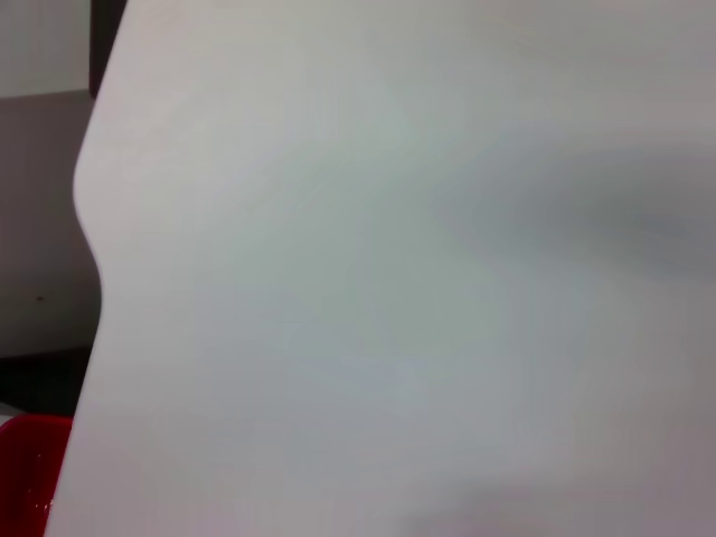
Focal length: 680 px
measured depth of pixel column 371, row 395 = 219 mm.
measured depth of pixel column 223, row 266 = 240 mm.
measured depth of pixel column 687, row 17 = 291 mm.
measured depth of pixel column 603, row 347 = 227 mm.
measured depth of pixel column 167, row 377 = 222 mm.
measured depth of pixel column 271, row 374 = 222 mm.
